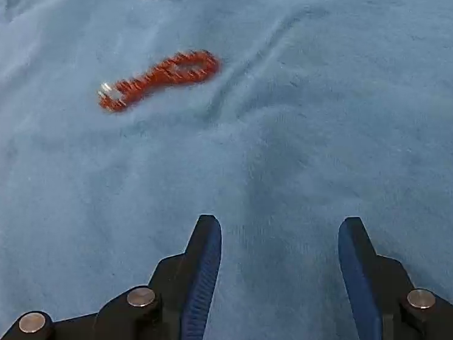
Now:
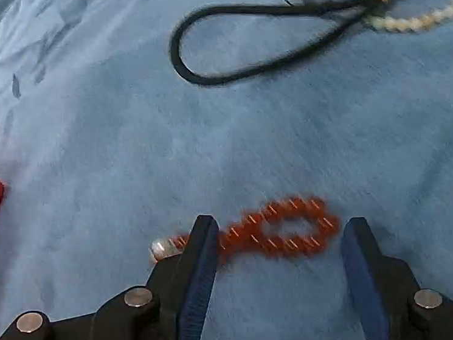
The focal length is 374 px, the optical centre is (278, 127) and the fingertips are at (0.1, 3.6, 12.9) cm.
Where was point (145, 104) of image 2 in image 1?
[99, 21]
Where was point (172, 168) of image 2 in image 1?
[115, 57]
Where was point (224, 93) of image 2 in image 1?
[156, 3]
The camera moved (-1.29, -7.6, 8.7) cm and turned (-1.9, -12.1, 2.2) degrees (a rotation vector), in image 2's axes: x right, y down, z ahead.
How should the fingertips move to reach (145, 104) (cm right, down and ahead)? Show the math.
In image 1: (99, 21)
Lens distortion: too large to triangulate
Depth ≈ 20.2 cm
Right of the camera ≈ -7.6 cm
Down from the camera ≈ -1.3 cm
Offset = (right, down, depth) − fingertips = (-7.6, -1.3, 20.2) − (0.1, 3.6, 12.9) = (-7.7, -4.9, 7.3) cm
Between the fingers? no
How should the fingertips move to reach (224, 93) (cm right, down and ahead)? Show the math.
In image 1: (156, 3)
Lens distortion: too large to triangulate
Depth ≈ 17.7 cm
Right of the camera = (x − centre x) × depth / focal length = (224 − 278) × 17.7 / 374 = -2.6 cm
Down from the camera = (y − centre y) × depth / focal length = (93 − 127) × 17.7 / 374 = -1.6 cm
Offset = (right, down, depth) − fingertips = (-2.6, -1.6, 17.7) − (0.1, 3.6, 12.9) = (-2.7, -5.2, 4.8) cm
Between the fingers? no
